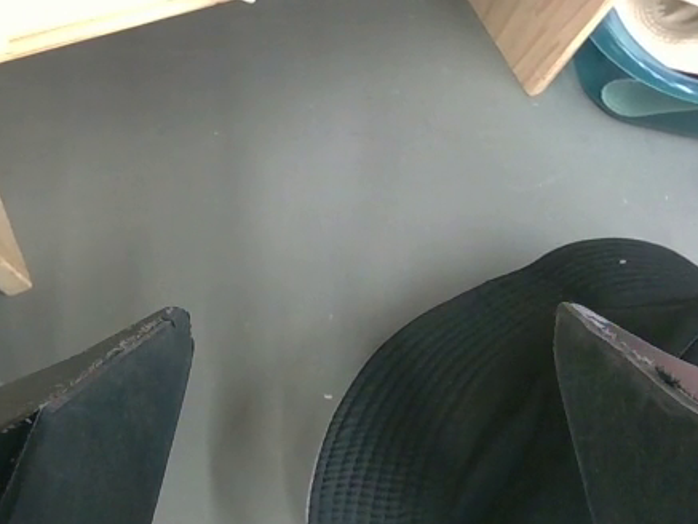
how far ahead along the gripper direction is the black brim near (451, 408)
About 3.2 cm along the axis.

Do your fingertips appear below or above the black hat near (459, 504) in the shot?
The fingertips appear above the black hat near (459, 504) in the shot.

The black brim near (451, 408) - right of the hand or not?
yes

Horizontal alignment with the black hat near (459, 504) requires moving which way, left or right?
Should be right.

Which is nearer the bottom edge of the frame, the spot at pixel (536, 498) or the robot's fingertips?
The spot at pixel (536, 498) is closer to the bottom edge than the robot's fingertips.

